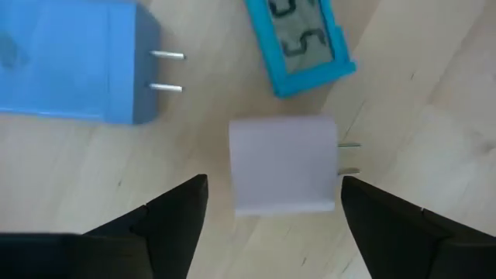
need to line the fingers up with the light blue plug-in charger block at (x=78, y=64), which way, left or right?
left

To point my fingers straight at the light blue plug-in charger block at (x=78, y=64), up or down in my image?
up

